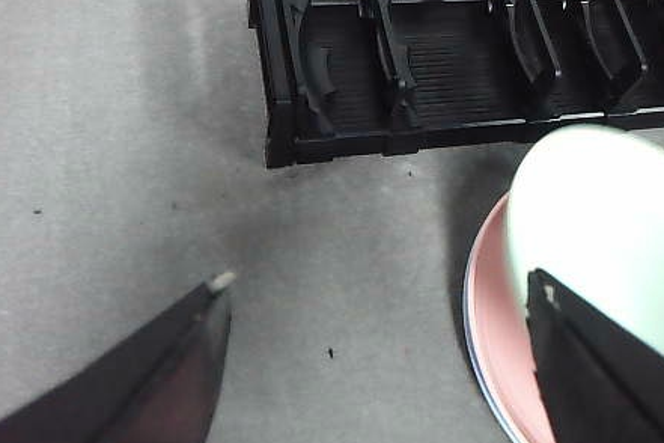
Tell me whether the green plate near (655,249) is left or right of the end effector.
Hmm, right.
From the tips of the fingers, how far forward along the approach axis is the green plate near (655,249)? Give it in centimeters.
Approximately 23.7 centimeters.
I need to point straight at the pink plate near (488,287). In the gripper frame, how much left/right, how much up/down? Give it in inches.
Aligning the claw with the pink plate near (488,287) in the tool frame takes 2.4 inches to the right and 6.0 inches down.
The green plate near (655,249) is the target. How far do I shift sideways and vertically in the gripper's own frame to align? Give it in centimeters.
The gripper should go 15.6 centimeters to the right and 13.0 centimeters down.
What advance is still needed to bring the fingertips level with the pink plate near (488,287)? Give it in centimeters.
Approximately 23.3 centimeters.
